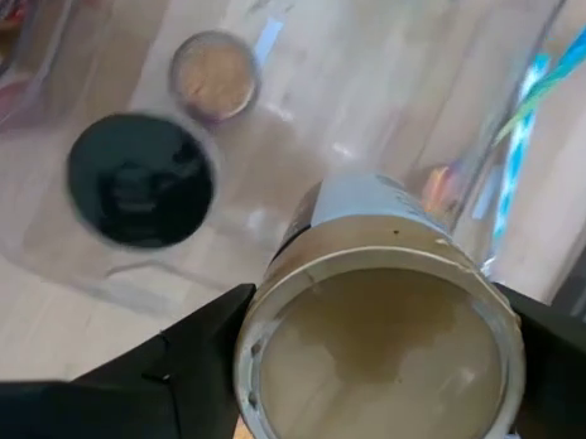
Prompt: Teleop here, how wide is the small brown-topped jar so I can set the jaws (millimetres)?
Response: 38

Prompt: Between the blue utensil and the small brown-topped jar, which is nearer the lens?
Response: small brown-topped jar

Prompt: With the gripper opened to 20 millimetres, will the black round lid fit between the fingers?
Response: no

